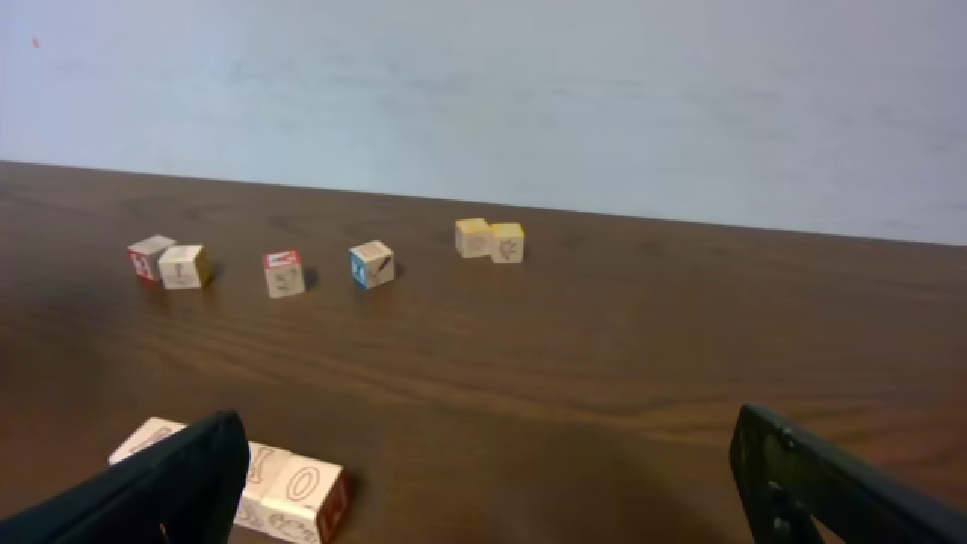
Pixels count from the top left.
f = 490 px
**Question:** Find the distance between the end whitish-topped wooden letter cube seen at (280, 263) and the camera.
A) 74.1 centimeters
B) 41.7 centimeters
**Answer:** B

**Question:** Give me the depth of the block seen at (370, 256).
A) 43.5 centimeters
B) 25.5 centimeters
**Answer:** A

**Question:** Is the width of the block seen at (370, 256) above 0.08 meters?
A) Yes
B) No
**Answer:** B

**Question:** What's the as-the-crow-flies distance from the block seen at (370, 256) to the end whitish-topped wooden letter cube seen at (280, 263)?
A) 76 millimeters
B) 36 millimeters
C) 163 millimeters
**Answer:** A

